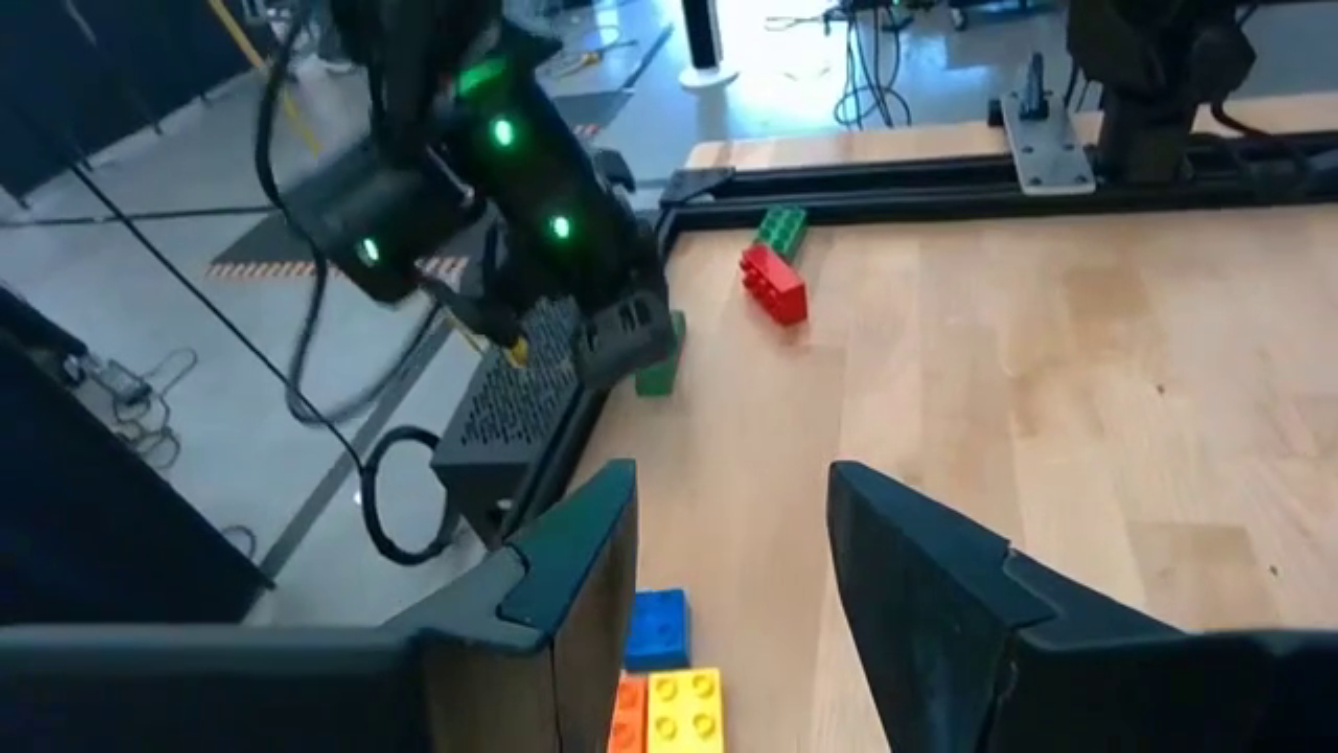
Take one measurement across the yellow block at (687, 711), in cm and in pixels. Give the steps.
Physical size ≈ 3.1 cm
Endpoints: (649, 711), (722, 711)
Size in pixels = 722 − 649 = 73 px
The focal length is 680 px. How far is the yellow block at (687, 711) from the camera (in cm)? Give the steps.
Distance = focal length × physical size / size in pixels = 680 × 3.1 / 73 = 28.9 cm
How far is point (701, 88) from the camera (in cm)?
314.8
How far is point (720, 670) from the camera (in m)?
0.31
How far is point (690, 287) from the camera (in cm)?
54.5
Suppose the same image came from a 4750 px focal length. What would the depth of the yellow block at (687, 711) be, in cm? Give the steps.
Distance = focal length × physical size / size in pixels = 4750 × 3.1 / 73 = 201.7 cm
